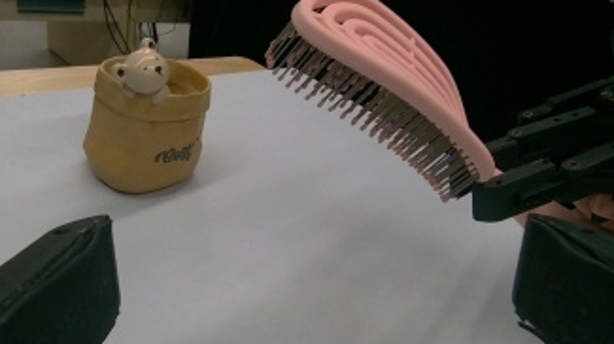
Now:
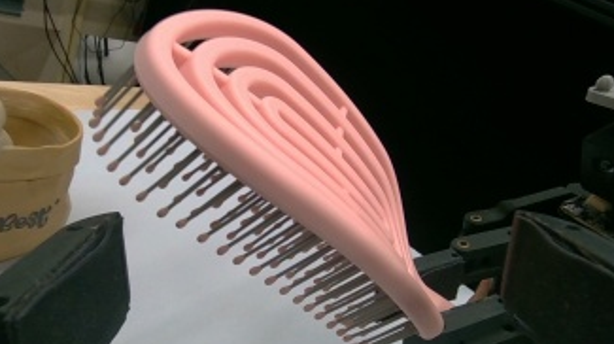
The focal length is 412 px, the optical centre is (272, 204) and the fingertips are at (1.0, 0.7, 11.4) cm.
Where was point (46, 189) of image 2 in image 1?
[191, 129]
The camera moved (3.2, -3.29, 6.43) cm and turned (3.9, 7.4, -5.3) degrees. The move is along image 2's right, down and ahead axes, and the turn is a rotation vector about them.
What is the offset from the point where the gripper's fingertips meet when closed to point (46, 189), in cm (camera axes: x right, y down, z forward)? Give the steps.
In image 1: (191, 129)
Lens distortion: small
With the camera's turn undone = (191, 129) rotated by (-3.9, -7.4, 5.3) degrees = (141, 146)
Parallax in x = 141 - 46 = 95 px
Pixels from centre = 141 - 272 = -131 px
Depth = (focal length * move right - pixels from centre * move ahead) / parallax = (412 * 3.2 - (-131) * 6.43) / 95 = (1318.4 - (-842.33)) / 95 = 2160.73 / 95 = 22.7 cm
Right of the camera: about -12.6 cm
Down from the camera: about -0.8 cm
From the fingertips = (right, down, depth) - fingertips = (-12.6, -0.8, 22.7) - (1.0, 0.7, 11.4) = (-13.6, -1.5, 11.3) cm
Would the fingertips close on that exact spot? no
